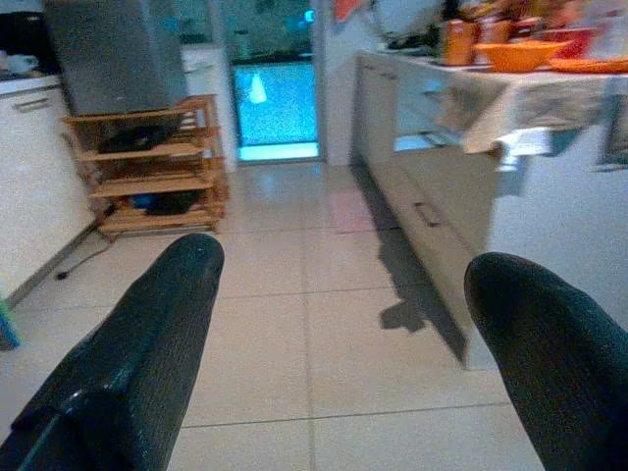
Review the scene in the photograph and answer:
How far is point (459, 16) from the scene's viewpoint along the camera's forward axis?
1.10 meters

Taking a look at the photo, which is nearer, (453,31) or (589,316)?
(589,316)

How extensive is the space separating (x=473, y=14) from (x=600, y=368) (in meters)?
1.26

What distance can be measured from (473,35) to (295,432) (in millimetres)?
1132

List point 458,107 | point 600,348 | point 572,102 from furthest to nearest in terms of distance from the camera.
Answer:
point 458,107 → point 572,102 → point 600,348

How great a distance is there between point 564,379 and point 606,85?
0.92m

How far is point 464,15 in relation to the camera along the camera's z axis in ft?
3.58

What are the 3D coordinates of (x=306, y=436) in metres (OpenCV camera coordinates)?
(-0.032, 0.474, 0.941)

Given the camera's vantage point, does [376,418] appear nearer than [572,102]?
No

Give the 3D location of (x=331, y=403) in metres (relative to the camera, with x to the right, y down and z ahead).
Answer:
(0.027, 0.428, 1.015)

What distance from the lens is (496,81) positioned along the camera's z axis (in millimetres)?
792

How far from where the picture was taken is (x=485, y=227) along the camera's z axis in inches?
36.28

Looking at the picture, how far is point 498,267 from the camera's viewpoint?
0.294 feet

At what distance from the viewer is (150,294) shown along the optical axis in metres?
0.07

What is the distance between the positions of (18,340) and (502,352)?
1.53m

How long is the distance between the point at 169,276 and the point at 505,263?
2.82 inches

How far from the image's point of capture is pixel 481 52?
900mm

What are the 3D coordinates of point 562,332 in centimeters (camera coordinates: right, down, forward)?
(4.2, 1.7, 6.9)

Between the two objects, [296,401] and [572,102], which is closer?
[572,102]

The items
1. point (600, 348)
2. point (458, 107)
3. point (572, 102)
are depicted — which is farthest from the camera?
point (458, 107)

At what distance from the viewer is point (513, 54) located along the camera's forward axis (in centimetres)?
85.7

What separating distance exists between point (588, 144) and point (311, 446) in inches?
35.26

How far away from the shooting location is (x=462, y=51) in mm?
1115
